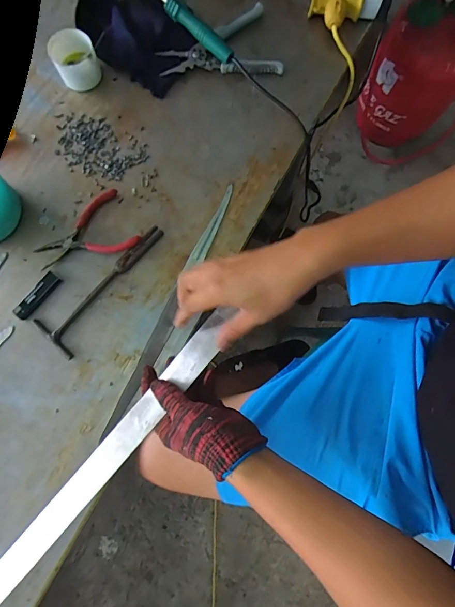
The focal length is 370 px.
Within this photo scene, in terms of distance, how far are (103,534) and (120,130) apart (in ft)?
3.855

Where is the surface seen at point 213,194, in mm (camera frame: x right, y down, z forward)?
(-21, -167, 568)

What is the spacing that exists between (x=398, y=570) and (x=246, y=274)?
0.917 ft

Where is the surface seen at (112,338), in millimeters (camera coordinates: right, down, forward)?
(-164, 50, 530)

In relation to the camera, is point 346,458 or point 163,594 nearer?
point 346,458

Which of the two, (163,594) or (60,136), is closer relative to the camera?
(60,136)

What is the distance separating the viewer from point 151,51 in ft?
1.972

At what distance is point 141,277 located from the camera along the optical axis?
54.7cm

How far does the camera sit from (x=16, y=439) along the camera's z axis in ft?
1.660

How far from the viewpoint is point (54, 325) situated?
526mm

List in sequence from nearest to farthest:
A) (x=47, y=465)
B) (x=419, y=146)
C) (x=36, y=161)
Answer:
1. (x=47, y=465)
2. (x=36, y=161)
3. (x=419, y=146)

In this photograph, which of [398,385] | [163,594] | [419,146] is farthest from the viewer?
[419,146]

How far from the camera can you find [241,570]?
1166mm

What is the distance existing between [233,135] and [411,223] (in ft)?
1.199

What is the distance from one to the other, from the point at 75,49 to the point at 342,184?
3.513ft

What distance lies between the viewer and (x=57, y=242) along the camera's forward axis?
0.549 m

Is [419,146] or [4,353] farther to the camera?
[419,146]

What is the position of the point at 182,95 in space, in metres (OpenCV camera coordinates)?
(-0.073, -0.334, 0.599)

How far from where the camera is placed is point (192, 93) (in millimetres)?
602

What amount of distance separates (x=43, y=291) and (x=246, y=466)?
37.5 cm

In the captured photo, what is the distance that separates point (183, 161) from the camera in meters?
0.582

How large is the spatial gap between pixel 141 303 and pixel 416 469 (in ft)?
1.319

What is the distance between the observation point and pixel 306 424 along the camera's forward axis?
0.473 metres
